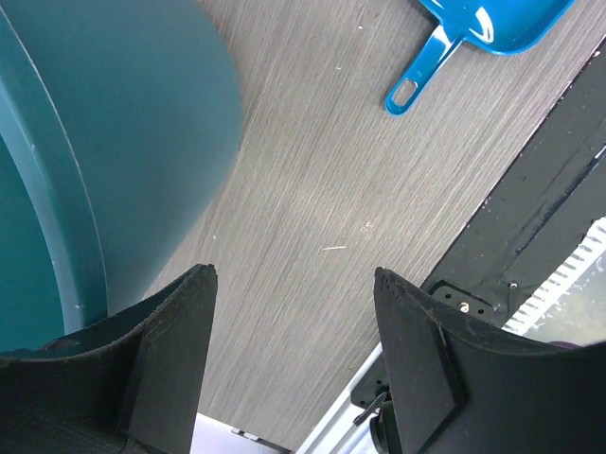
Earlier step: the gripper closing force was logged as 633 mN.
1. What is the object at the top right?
A blue dustpan
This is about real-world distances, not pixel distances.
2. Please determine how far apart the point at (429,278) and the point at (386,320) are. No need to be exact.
28cm
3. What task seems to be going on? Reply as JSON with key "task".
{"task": "sweeping up small debris with a dustpan"}
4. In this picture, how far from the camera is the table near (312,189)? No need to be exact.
36cm
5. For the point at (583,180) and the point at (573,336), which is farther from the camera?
The point at (573,336)
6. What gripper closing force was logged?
The logged gripper closing force was 633 mN.
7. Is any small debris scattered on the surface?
Yes, small bits.
